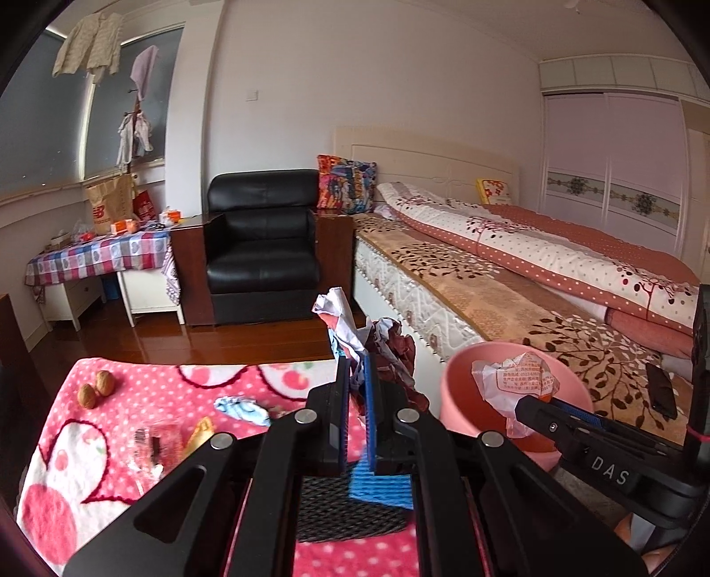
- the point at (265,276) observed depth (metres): 1.25
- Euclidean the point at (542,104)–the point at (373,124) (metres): 2.20
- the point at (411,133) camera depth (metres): 1.77
